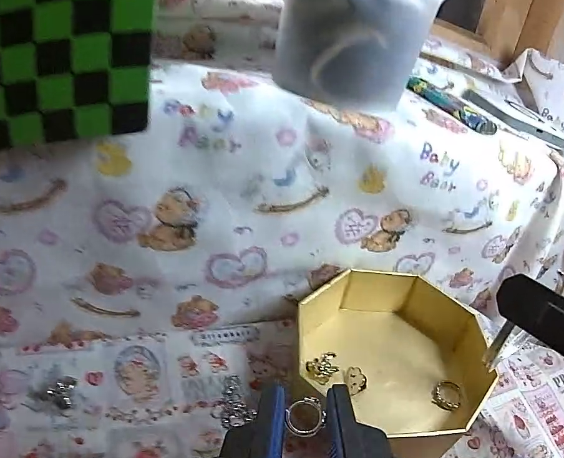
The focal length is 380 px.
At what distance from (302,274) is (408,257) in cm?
7.9

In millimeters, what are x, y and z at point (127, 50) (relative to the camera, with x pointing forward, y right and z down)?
(109, -50, -60)

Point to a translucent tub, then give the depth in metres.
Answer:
(359,11), 0.159 metres

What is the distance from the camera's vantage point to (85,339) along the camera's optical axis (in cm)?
20.8

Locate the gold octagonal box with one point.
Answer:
(427,429)

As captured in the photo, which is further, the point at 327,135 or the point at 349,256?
the point at 349,256

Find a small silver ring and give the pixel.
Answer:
[304, 417]

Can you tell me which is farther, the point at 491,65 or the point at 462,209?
the point at 491,65

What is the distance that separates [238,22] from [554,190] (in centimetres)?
26.2

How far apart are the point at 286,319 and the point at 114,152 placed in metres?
0.159

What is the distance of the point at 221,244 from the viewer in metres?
0.198

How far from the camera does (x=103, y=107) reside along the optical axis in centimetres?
11.9

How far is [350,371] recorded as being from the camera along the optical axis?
0.215 m

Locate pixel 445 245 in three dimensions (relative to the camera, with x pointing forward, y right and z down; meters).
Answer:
(0.255, 0.116, 0.009)

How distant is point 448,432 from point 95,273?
0.197 m

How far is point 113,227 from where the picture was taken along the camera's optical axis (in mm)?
171

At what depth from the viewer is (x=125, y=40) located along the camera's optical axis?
4.19 inches

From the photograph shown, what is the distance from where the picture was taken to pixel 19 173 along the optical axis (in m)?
0.138

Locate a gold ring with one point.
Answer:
(447, 394)

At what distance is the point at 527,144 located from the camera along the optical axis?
0.229 meters
